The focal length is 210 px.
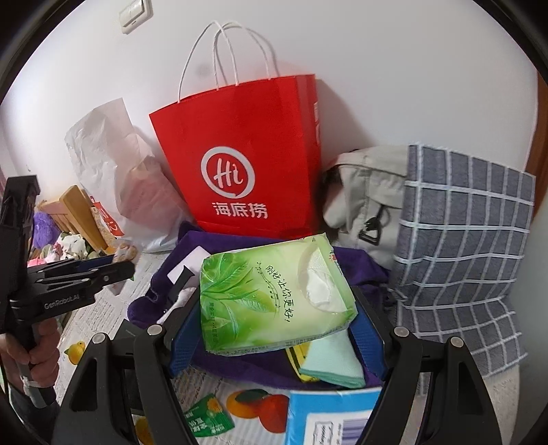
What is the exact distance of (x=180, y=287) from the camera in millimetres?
293

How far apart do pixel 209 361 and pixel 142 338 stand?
19.0 centimetres

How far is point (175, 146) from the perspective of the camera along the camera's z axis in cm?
27.0

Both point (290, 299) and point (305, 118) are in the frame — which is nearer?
point (290, 299)

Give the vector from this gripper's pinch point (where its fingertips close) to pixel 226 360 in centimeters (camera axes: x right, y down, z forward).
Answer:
(-6.3, 11.4, 8.0)

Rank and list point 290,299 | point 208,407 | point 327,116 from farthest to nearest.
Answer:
point 327,116 > point 208,407 > point 290,299

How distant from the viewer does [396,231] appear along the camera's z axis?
252 mm

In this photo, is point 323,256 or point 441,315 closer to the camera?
point 323,256

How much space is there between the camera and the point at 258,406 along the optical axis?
0.187 m

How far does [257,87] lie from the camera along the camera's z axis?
192 millimetres

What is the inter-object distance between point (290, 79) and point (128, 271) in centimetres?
25.8

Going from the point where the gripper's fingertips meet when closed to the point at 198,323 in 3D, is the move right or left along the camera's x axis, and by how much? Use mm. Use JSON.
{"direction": "left", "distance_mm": 39}

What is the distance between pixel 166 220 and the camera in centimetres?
36.6

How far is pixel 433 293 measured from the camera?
0.221 metres

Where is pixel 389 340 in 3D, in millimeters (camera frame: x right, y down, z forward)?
(42, 40, 64)

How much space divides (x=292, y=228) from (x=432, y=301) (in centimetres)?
24.1

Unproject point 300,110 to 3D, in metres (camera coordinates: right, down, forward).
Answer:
(0.023, -0.134, 0.202)

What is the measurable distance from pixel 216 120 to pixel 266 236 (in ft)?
0.650

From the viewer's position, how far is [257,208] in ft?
1.023

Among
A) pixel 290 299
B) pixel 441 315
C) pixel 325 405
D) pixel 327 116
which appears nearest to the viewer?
pixel 290 299

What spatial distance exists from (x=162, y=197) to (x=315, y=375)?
1.239 ft

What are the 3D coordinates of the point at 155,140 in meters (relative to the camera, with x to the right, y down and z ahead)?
(-0.282, -0.209, 0.384)

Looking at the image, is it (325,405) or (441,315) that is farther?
(441,315)

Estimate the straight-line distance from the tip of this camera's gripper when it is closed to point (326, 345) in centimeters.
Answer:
11.2

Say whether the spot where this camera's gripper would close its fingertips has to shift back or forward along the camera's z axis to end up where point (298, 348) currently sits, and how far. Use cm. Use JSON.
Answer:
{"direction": "forward", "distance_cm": 8.9}

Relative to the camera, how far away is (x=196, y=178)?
30.2 centimetres

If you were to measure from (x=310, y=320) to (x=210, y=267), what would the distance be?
57 mm
